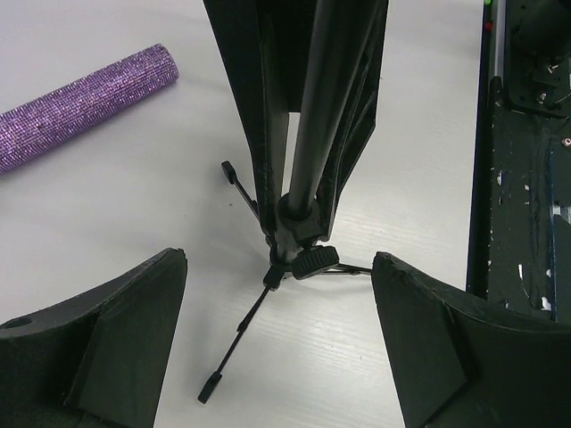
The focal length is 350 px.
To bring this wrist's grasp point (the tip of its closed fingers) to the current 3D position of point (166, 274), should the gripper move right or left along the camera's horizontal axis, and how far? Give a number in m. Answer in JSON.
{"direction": "left", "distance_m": 0.039}

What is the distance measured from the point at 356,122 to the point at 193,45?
279 millimetres

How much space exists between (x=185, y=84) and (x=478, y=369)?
36.1 cm

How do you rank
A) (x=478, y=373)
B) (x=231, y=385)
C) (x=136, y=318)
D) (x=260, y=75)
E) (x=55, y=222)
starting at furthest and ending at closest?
(x=55, y=222) → (x=231, y=385) → (x=260, y=75) → (x=136, y=318) → (x=478, y=373)

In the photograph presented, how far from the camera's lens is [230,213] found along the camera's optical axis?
1.036 ft

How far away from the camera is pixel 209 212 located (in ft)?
1.031

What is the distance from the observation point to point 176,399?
0.864ft

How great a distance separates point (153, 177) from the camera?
1.052 ft

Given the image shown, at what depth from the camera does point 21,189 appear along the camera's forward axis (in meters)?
0.306

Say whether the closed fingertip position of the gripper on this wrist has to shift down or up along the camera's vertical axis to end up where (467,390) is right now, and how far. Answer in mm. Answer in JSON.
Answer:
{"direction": "down", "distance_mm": 19}

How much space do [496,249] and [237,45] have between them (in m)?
0.302

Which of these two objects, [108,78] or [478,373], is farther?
[108,78]

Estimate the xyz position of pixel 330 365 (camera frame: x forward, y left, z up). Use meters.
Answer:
(0.281, -0.036, -0.120)

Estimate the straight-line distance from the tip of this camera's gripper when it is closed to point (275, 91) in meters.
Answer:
0.075

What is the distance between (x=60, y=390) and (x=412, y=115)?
377 mm

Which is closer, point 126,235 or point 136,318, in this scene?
point 136,318

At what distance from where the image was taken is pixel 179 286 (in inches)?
5.55

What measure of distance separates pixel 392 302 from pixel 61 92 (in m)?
0.324

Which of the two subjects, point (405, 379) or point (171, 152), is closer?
point (405, 379)

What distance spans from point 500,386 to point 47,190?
1.164 feet

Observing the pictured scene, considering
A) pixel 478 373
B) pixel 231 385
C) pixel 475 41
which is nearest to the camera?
pixel 478 373

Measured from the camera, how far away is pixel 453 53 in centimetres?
40.2

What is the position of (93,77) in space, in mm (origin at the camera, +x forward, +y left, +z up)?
(311, 173, 124)

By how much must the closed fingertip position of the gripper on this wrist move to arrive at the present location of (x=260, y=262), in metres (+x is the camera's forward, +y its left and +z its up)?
(0.153, 0.019, -0.022)

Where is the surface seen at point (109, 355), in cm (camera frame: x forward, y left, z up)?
(8.4, 4.3, -3.4)

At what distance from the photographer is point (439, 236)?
1.067 feet

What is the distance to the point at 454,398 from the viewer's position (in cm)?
8.0
